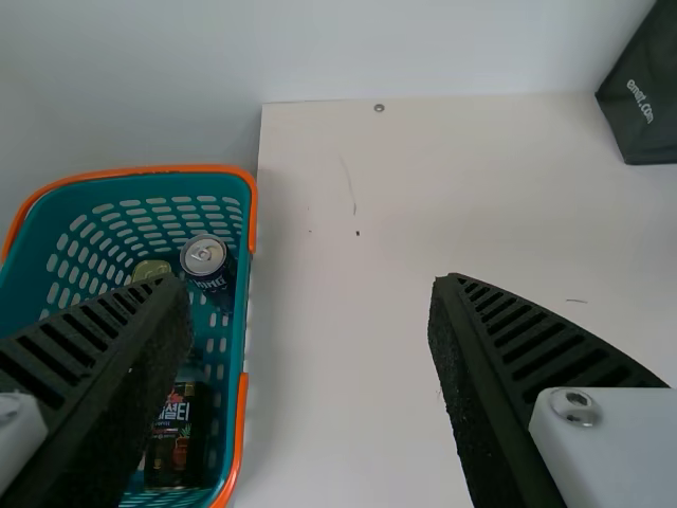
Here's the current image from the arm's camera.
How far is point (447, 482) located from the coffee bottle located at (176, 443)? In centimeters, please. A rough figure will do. About 30cm.
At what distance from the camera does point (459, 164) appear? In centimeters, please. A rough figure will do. Looks like 54cm.
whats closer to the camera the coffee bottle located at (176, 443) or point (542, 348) It's point (542, 348).
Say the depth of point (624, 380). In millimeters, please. It's roughly 75mm from the lens.
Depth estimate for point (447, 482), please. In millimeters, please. Close to 381mm.
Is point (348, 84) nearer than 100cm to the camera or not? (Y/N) Y
